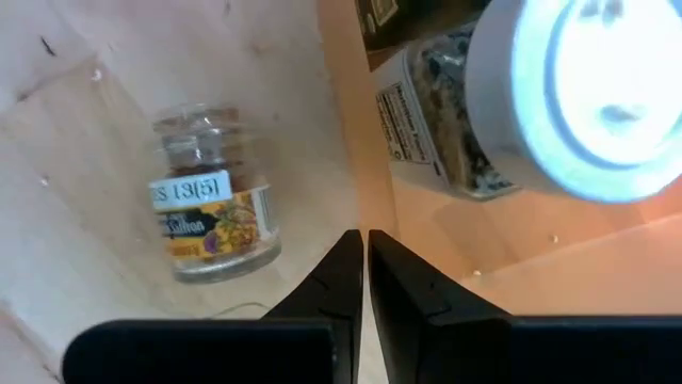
Operator: Tell me if the point at column 145, row 259 is nearer to the camera than 2.6 inches.
Robot: nope
Operator: Distance of the point at column 74, row 169 from camera < 10 inches?
Robot: yep
Operator: Give me the depth of the point at column 216, row 171.
Robot: Around 4.5 inches.
Operator: Check: the point at column 574, row 304 nearer than 10 inches to camera?
Robot: yep
